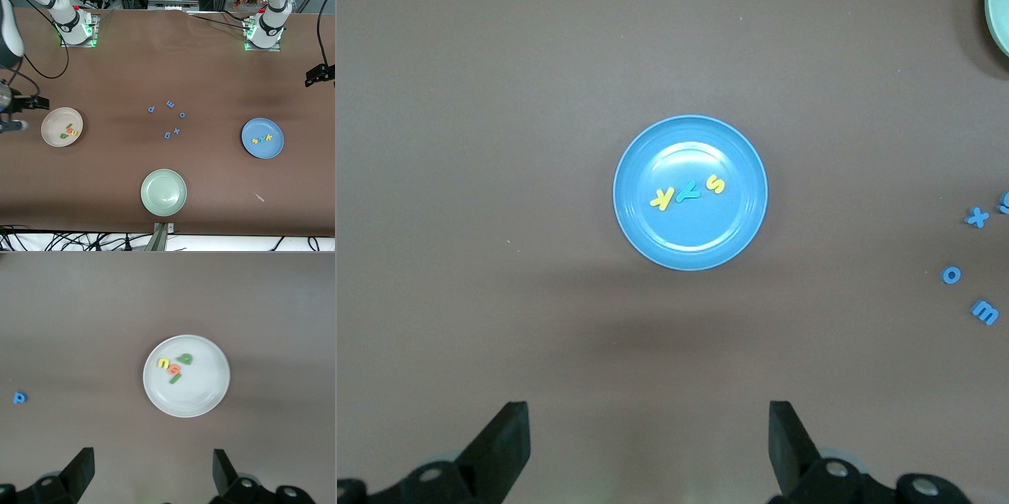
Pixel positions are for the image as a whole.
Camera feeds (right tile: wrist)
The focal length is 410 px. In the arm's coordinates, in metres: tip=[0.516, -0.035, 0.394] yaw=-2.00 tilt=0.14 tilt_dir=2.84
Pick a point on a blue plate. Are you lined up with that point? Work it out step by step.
Blue plate: at (653, 236)
Where the gripper would land: (663, 237)
Gap right in the image ≈ -0.012 m
Gap up in the image ≈ 0.002 m
Image right, in the arm's axes = (cos(yaw), sin(yaw)) = (cos(-2.00), sin(-2.00)) = (-0.416, -0.909)
Image up, in the arm's axes = (-sin(yaw), cos(yaw)) = (0.909, -0.416)
Move = gap right * image right + gap up * image up = -0.012 * (-0.416, -0.909) + 0.002 * (0.909, -0.416) = (0.007, 0.010) m
New position = tip + move = (0.516, -0.035) + (0.007, 0.010) = (0.523, -0.025) m
Length of the move = sqrt(0.007^2 + 0.010^2) = 0.012 m
Lined up (within 0.02 m)? 0.012 < 0.02, so yes
